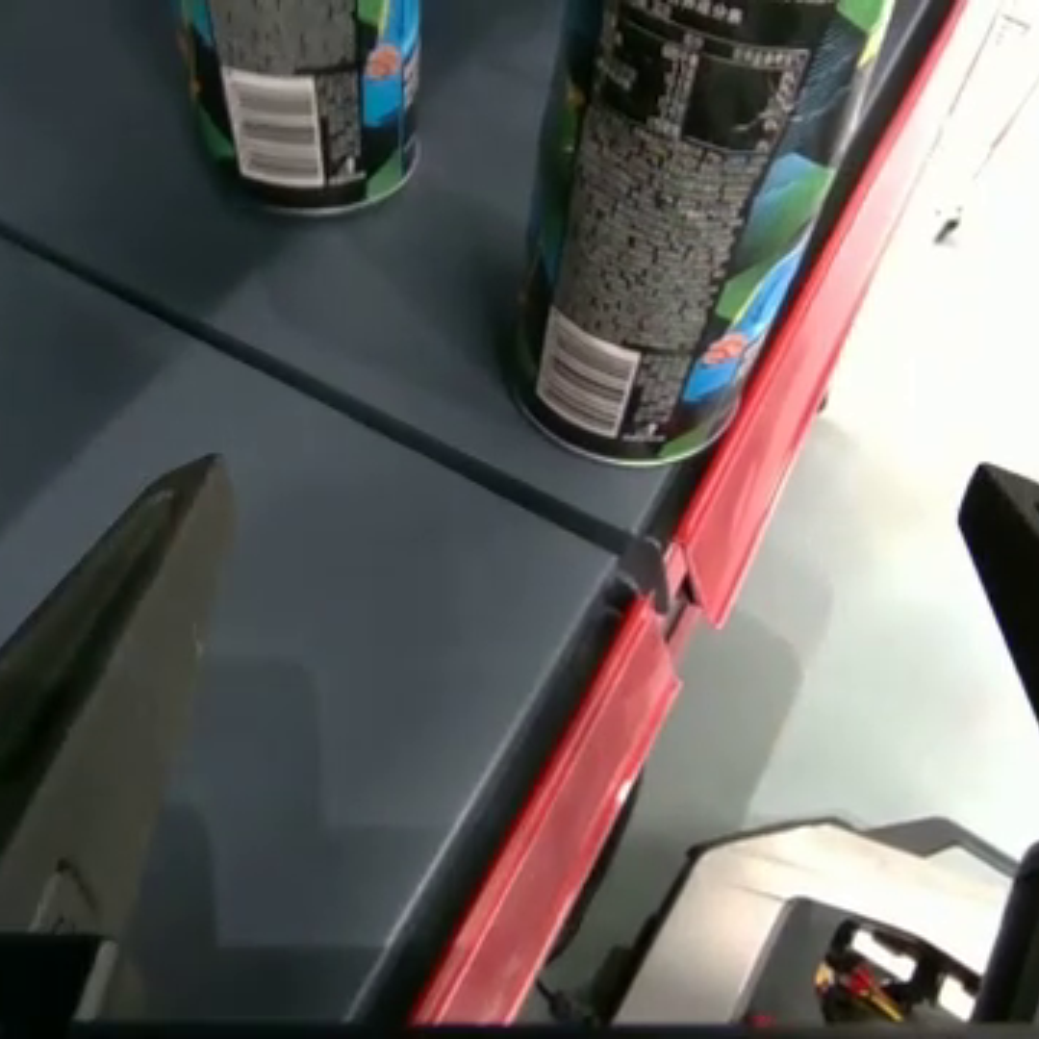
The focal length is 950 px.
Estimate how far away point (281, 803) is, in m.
0.21
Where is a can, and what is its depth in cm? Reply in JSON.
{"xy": [702, 111], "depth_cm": 16.0}
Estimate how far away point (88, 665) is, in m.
0.09
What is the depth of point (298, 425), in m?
0.26
